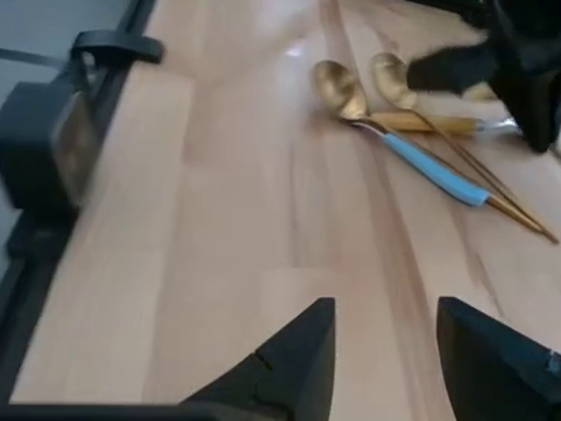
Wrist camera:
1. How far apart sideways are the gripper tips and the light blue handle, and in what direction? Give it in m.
Right by 0.061 m
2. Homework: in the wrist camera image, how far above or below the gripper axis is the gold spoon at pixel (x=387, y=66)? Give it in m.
Up by 0.061 m
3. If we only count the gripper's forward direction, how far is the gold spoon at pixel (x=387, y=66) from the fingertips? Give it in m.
0.288 m
